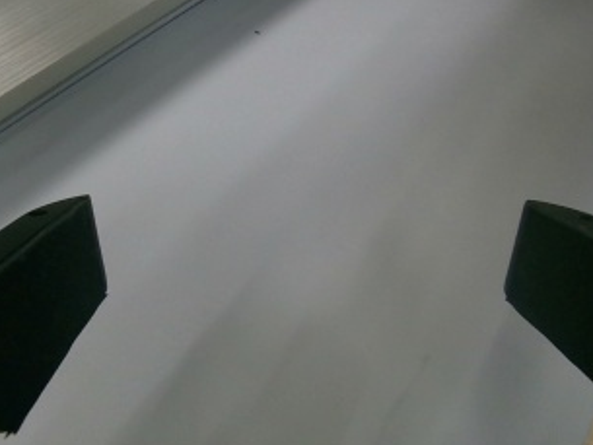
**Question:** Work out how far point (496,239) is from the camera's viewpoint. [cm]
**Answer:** roughly 15.2 cm

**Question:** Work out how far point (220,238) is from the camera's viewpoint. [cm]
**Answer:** roughly 15.0 cm

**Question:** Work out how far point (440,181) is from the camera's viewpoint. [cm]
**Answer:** roughly 16.6 cm

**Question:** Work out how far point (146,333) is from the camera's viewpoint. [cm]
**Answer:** roughly 13.1 cm

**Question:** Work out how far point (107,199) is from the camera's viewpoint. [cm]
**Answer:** roughly 15.9 cm

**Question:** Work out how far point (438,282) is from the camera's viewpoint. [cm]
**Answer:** roughly 14.3 cm

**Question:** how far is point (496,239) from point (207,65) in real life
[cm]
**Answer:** roughly 14.9 cm

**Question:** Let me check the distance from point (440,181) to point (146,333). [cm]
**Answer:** roughly 12.0 cm

